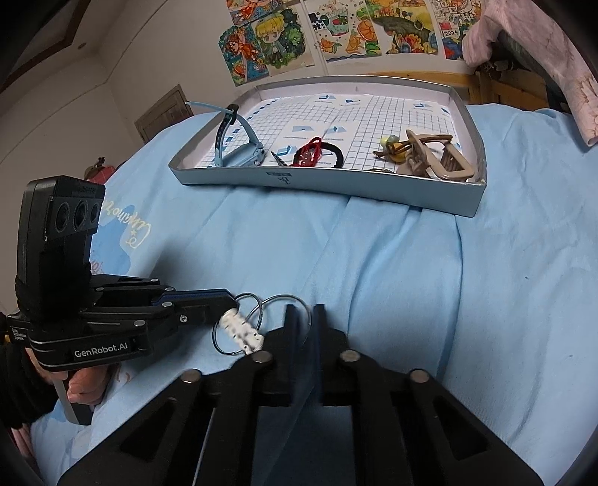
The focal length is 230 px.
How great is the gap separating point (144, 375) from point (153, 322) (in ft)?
0.193

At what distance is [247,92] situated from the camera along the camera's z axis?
0.338m

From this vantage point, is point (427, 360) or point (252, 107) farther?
point (252, 107)

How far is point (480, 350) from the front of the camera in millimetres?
65

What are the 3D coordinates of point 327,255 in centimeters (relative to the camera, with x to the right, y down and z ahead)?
(1.7, 0.2, 14.4)

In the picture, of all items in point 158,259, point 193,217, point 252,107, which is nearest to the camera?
point 158,259

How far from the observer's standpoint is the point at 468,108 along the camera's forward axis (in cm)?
20.9

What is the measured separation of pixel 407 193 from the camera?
5.80 inches

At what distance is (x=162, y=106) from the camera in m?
1.293

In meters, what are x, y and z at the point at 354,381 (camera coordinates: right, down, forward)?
(0.018, 0.044, 0.069)

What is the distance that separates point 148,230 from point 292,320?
0.246m

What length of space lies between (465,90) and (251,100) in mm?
860

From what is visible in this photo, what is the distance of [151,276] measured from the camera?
187 mm

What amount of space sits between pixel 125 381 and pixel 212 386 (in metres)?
0.125

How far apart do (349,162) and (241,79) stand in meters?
1.218

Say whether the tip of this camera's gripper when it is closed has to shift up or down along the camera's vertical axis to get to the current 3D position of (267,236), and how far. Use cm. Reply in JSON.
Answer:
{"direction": "up", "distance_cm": 4.8}

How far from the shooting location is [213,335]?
0.129 metres

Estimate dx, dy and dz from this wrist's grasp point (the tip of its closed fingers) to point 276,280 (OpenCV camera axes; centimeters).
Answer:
(-1.7, -1.9, 1.5)

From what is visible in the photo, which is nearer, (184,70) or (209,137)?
(209,137)

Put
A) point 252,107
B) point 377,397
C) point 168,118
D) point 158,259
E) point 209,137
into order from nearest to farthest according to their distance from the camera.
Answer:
point 377,397 → point 158,259 → point 209,137 → point 252,107 → point 168,118

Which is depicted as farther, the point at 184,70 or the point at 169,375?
the point at 184,70

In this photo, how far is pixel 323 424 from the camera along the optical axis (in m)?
0.090

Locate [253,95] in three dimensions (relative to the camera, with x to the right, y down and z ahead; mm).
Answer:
(-88, -292, 349)

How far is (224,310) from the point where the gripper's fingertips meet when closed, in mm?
48

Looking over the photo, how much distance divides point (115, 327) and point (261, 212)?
0.148 m

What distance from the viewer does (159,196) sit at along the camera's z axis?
0.920ft

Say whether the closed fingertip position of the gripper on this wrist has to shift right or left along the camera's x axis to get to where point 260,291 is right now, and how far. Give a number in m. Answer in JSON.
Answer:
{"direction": "left", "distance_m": 0.026}
